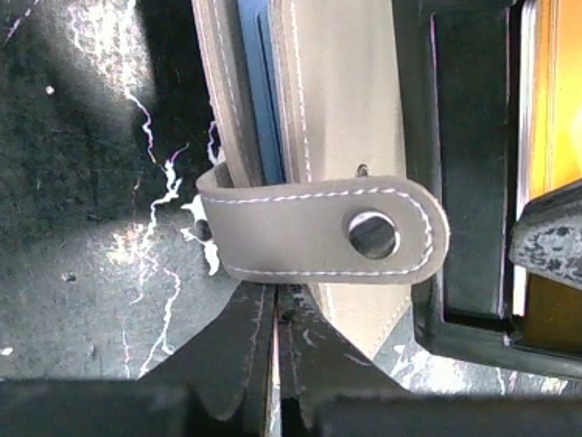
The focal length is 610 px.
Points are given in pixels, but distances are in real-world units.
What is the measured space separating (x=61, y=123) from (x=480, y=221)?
0.346ft

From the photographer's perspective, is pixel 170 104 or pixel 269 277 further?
pixel 170 104

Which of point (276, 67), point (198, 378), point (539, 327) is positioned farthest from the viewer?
point (539, 327)

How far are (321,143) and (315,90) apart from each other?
0.038 feet

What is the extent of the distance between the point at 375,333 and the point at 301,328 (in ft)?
0.228

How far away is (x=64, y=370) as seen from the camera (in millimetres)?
169

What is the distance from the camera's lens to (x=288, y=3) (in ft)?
0.358

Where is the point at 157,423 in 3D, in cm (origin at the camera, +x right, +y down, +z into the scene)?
(-0.7, 1.1, 3.4)

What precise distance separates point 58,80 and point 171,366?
0.083 meters

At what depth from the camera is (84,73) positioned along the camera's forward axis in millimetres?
140

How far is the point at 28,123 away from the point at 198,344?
0.077 meters

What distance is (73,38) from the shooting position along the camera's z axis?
13.6cm

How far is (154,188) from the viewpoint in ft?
0.523

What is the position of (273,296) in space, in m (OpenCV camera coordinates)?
(-0.004, 0.015, 0.120)

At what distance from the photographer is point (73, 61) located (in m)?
0.138

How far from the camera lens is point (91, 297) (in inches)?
6.45

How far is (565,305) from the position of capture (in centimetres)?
16.1

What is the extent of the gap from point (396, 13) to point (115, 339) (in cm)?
11.6

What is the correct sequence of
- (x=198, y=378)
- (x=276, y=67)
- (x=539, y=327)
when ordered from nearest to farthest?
(x=198, y=378) < (x=276, y=67) < (x=539, y=327)

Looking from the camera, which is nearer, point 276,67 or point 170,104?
point 276,67

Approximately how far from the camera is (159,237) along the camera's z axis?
6.53 inches

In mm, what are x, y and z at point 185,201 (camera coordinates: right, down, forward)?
(-29, -5, 165)

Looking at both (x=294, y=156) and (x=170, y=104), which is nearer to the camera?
(x=294, y=156)
